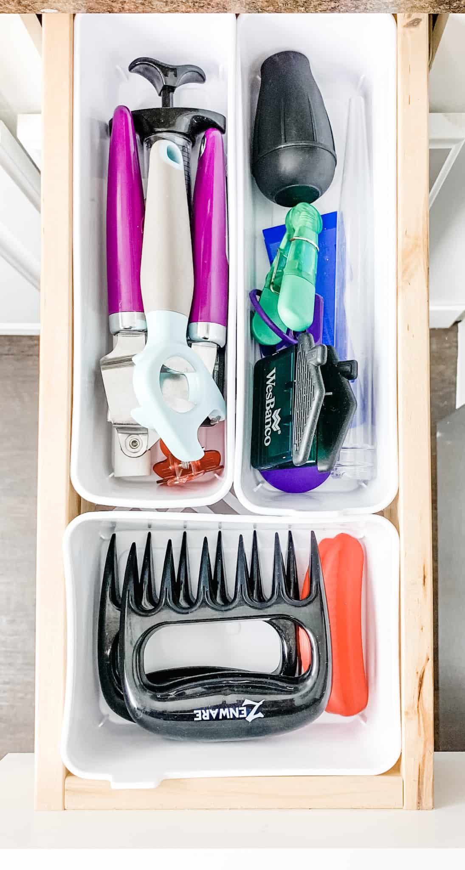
Prompt: How far is the purple handled can opener from where the picture was taken?
Response: Approximately 49.6 centimetres.

Prompt: How far off is the black handle grip @ 166,76 from whoever took this picture?
Response: Approximately 51.1 centimetres.

Prompt: I want to know how far the white handled kitchen tool @ 170,312 is from the white plastic drawer organizer bin @ 356,244.
Response: Approximately 12.0 centimetres.

